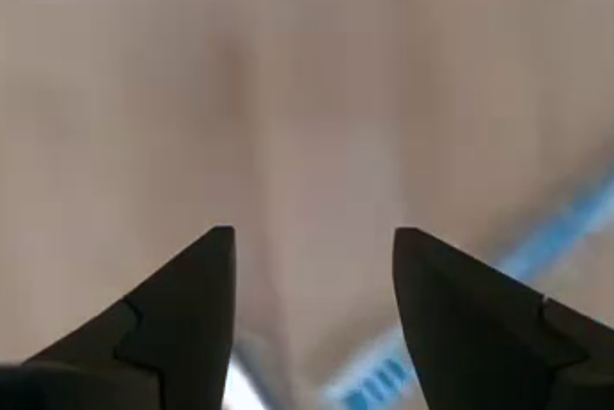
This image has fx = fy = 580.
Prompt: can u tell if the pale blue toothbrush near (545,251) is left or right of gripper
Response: It's right for the pale blue toothbrush near (545,251).

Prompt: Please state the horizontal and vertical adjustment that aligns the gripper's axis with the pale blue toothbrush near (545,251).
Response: It's 8.7 centimeters to the right and 4.3 centimeters down.

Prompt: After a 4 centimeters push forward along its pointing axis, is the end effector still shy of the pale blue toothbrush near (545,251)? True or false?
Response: true

